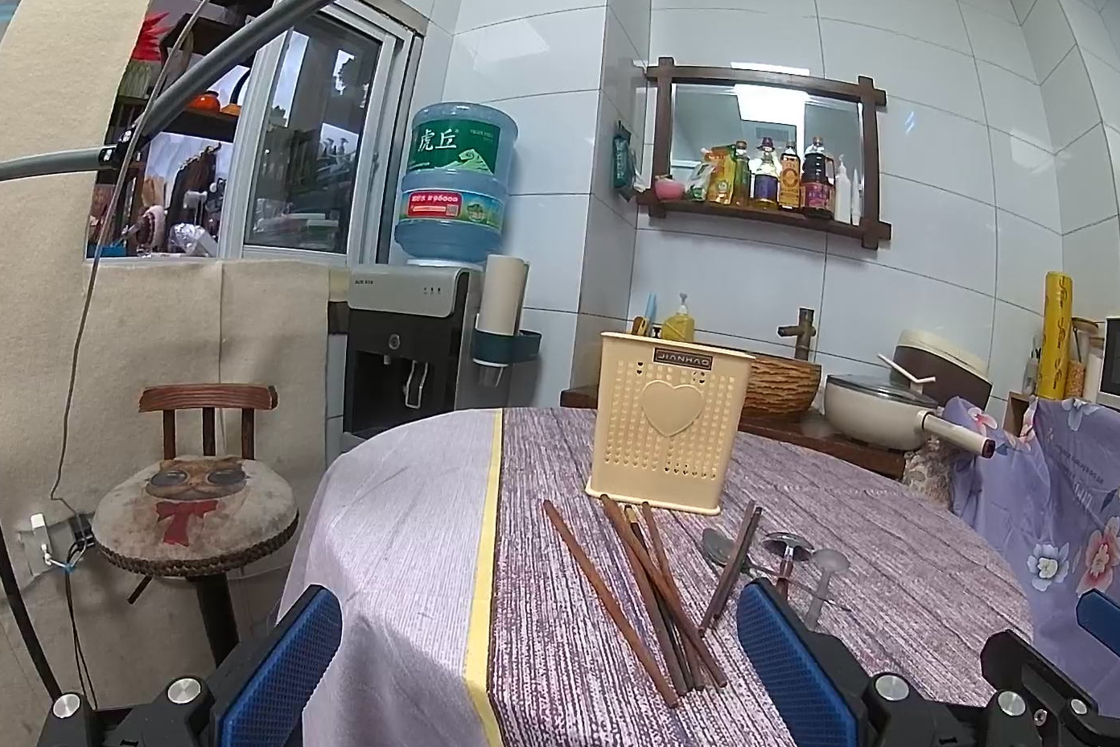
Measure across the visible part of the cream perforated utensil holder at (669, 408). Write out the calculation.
Physical span ≈ 13.0 cm
Edges: (597, 413), (735, 434)
Span in the image = sqrt((735 - 597)^2 + (434 - 413)^2) = 140 px
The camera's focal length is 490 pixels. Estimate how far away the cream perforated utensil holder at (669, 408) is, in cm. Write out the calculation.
Depth = focal length * physical span / span in the image = 490 * 13.0 / 140 = 45.5 cm
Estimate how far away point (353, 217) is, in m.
1.086
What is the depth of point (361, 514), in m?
0.369
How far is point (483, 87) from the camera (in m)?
1.112
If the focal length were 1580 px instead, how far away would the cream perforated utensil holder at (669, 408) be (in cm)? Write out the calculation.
Depth = focal length * physical span / span in the image = 1580 * 13.0 / 140 = 146.7 cm
